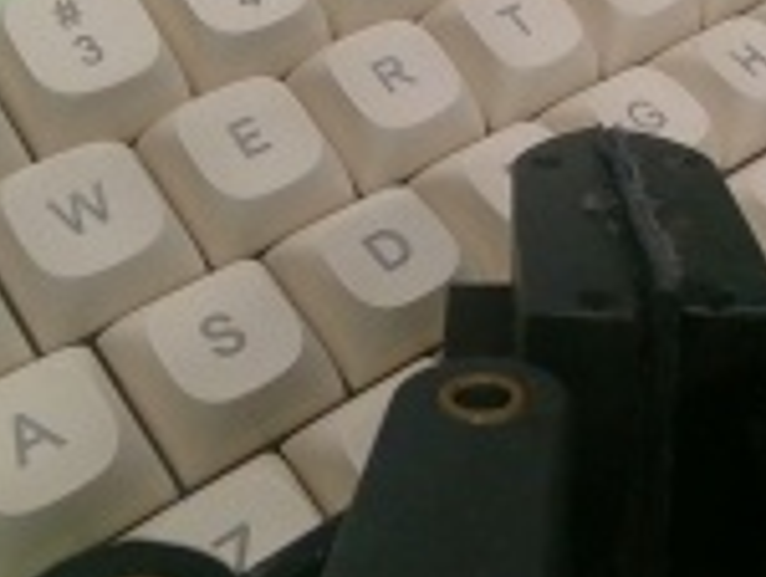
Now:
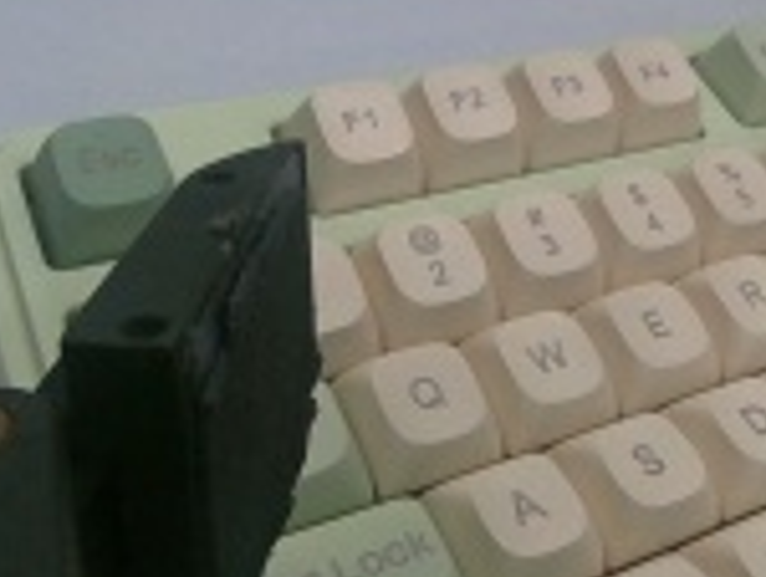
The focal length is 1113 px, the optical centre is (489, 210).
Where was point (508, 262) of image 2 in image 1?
[29, 84]
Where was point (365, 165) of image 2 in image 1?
out of view
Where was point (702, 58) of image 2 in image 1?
out of view
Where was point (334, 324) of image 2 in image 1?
out of view
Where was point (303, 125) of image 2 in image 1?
out of view
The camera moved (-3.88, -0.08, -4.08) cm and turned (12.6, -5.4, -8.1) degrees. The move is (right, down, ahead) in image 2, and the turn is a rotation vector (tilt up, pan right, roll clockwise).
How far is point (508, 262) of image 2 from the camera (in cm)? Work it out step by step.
Same point in image 1: (29, 84)
Lens distortion: small
Without the rotation = (29, 84) rotated by (-12.6, 5.4, 8.1) degrees = (154, 275)
Parallax in x = 154 − 508 = -354 px
Pixels from centre = 154 − 489 = -335 px
Depth = (focal length × move right − pixels from centre × move ahead) / parallax = (1113 × (-3.88) − (-335) × (-4.08)) / (-354) = (-4318.44 − 1366.8) / (-354) = -5685.24 / (-354) = 16.1 cm
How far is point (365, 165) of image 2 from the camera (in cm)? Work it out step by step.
Same point in image 1: out of view, so can't triangulate
Depth ≈ 16.4 cm
